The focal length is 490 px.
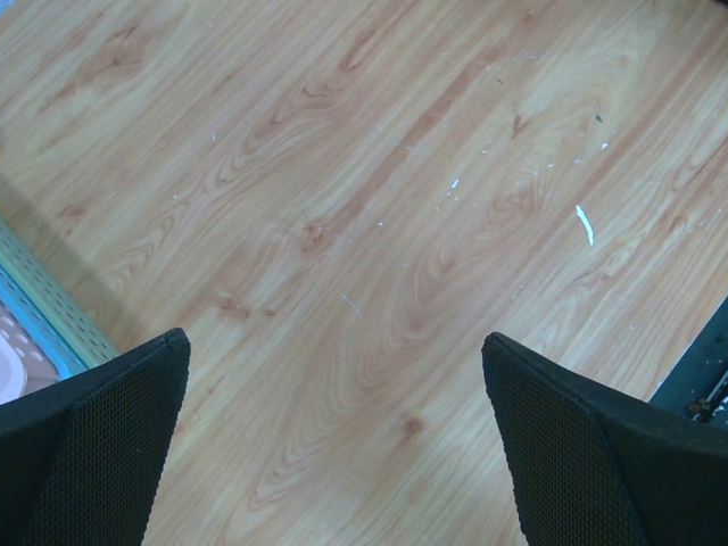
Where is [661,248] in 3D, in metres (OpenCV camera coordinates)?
(0.228, -0.019, 0.388)

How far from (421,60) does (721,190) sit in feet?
0.872

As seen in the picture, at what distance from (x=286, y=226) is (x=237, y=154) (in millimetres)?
85

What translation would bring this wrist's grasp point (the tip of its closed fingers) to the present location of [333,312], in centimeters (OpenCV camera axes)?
(-1.5, 1.1, 24.2)

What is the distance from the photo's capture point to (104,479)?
0.305ft

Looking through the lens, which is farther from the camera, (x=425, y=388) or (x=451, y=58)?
(x=451, y=58)

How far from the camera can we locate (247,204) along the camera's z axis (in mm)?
421

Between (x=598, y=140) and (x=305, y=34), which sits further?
(x=305, y=34)

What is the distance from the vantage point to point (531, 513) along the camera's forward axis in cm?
11.4

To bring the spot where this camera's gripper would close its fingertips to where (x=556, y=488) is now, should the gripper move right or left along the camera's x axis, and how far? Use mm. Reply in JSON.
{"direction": "right", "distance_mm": 49}

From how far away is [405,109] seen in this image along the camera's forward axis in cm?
43.5

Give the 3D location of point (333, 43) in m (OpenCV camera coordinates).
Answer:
(-0.029, -0.214, 0.458)

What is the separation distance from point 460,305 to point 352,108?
19.9 centimetres

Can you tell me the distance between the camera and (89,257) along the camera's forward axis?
41.7 centimetres

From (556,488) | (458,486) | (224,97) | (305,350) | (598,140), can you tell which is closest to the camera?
(556,488)

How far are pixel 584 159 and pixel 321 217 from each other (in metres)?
0.221

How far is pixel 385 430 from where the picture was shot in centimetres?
36.5

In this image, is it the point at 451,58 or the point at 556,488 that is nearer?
the point at 556,488

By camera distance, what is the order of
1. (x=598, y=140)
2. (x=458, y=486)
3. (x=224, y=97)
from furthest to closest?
1. (x=224, y=97)
2. (x=598, y=140)
3. (x=458, y=486)

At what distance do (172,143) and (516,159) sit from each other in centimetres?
30.5

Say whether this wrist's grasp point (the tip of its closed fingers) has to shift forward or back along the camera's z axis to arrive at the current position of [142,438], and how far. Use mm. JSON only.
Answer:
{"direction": "back", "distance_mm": 37}

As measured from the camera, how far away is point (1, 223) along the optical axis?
0.424 metres

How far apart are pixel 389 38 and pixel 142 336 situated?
0.345 metres

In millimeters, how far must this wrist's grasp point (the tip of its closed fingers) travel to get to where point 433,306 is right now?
247

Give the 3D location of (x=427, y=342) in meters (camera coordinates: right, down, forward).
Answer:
(0.048, 0.054, 0.380)

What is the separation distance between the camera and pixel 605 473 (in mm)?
84

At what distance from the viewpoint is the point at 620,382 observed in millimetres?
364
